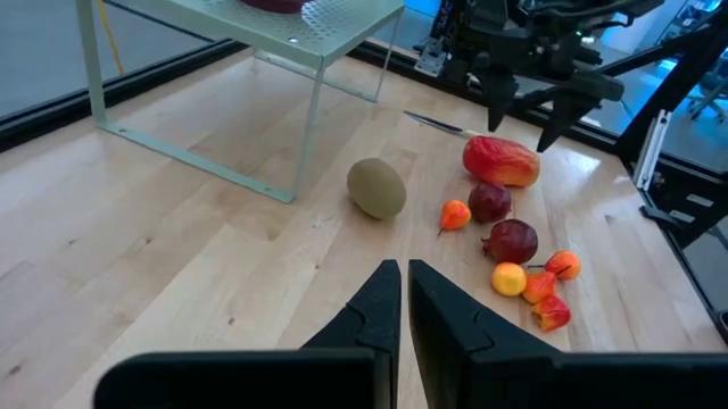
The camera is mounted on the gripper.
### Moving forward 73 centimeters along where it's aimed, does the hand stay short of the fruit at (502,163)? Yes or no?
No

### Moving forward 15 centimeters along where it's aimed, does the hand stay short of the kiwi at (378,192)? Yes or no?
Yes

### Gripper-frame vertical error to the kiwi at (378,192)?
Down: 5.6 centimeters

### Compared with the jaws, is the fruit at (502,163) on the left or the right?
Right!

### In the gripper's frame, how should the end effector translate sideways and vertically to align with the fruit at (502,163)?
Right: 16.2 centimeters, down: 5.1 centimeters

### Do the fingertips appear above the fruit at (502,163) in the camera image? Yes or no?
No

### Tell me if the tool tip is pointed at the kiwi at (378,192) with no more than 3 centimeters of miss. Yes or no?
No

